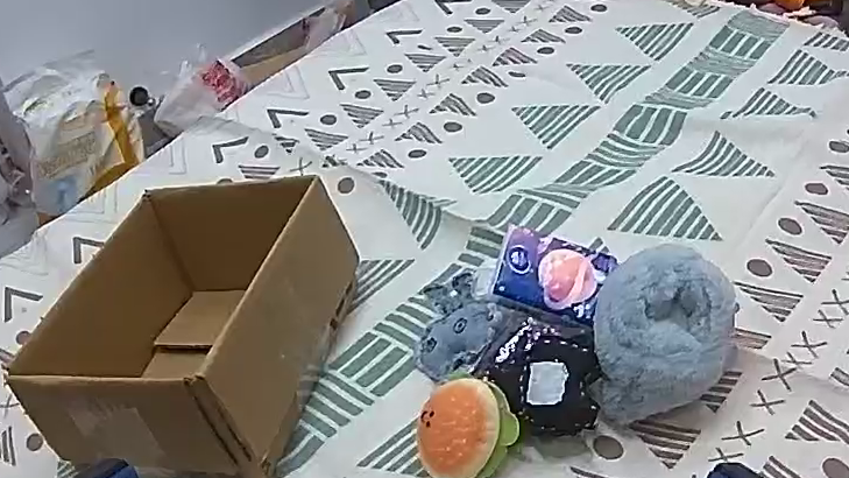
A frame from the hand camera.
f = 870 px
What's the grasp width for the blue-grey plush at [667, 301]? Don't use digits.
seven centimetres

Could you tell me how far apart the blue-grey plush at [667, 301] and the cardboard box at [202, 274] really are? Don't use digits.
thirty-six centimetres

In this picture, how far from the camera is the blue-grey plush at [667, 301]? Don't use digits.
forty-five centimetres

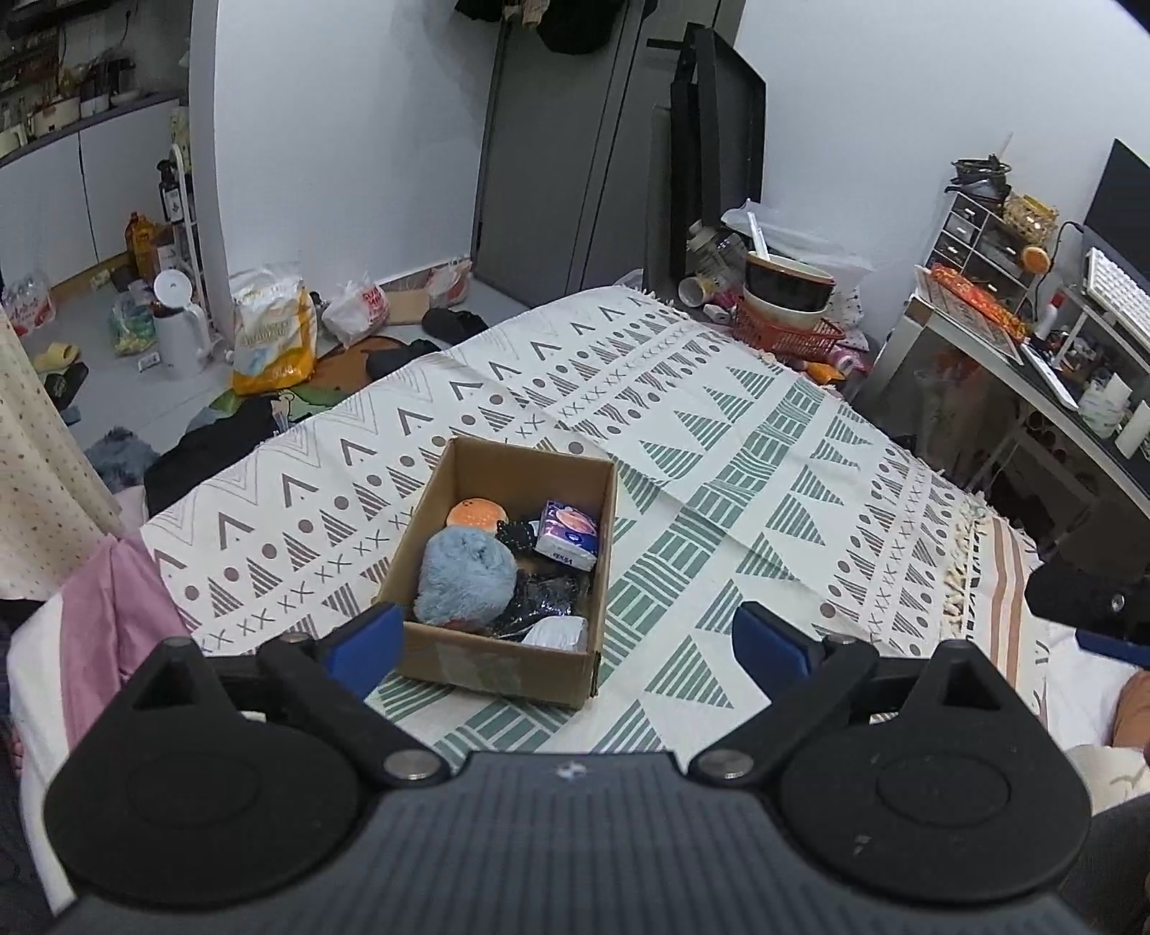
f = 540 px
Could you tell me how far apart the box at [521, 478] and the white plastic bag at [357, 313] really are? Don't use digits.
one hundred fifteen centimetres

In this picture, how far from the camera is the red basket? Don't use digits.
eighty-two centimetres

